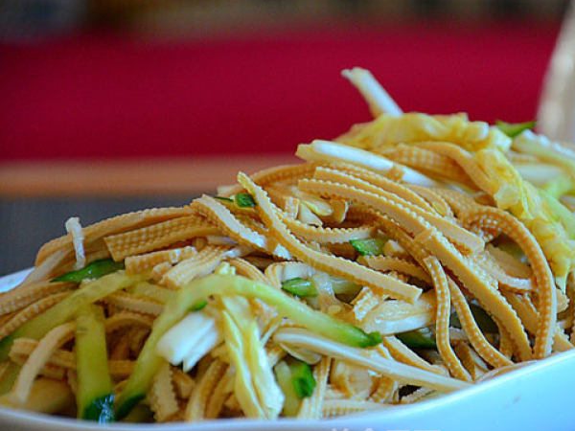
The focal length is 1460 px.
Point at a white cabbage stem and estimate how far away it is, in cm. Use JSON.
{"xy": [373, 362], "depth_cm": 37.9}
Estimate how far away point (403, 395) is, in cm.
39.7
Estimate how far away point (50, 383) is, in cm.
38.2
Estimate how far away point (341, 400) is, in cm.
37.4
